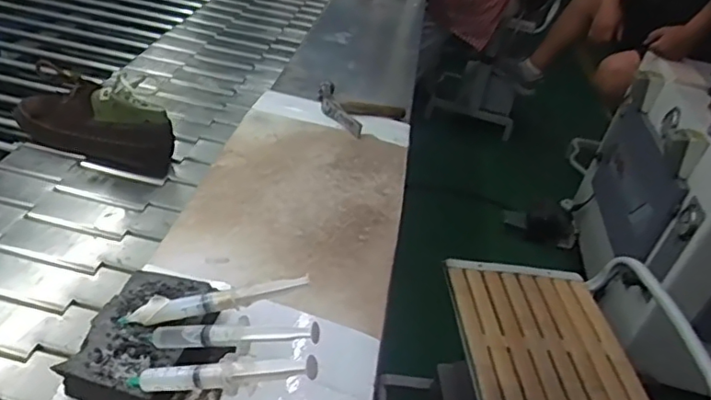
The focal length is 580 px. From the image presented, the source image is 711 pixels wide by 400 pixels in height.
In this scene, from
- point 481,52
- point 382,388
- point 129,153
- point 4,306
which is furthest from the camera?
point 481,52

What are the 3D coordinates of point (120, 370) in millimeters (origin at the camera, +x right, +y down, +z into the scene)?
(-184, 134, 437)

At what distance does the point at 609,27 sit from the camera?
7.013 ft

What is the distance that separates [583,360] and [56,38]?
1.181 m

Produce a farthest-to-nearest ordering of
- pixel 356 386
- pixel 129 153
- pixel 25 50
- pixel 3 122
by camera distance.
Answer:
pixel 25 50
pixel 3 122
pixel 129 153
pixel 356 386

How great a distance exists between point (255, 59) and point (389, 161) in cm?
52.5

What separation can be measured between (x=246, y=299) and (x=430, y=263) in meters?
1.589

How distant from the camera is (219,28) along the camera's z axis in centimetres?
135.6

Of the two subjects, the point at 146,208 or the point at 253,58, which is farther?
the point at 253,58

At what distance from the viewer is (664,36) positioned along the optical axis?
1813 mm

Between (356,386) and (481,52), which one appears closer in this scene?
(356,386)

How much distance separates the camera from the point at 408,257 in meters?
2.019

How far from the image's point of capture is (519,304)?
1046 mm

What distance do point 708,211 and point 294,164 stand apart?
101.0 centimetres

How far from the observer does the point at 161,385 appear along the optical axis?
406 millimetres

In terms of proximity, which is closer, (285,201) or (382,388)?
(285,201)

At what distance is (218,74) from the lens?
3.723 ft

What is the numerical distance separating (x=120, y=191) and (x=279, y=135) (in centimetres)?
23.8

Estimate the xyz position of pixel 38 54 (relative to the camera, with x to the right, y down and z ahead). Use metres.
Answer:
(-0.625, -0.286, 1.103)

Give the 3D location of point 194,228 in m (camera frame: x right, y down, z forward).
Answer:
(-0.182, 0.032, 0.640)

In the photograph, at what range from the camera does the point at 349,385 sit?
1.661 ft

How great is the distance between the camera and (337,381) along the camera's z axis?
0.509 m

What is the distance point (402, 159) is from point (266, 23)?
0.763 meters
